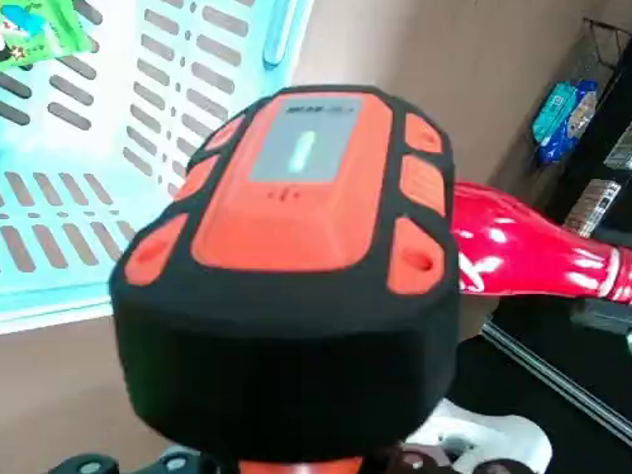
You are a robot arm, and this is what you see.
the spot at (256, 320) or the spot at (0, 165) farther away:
spot at (0, 165)
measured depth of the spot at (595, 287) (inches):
9.0
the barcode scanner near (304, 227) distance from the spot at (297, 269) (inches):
0.3
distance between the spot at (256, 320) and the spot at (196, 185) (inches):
1.6
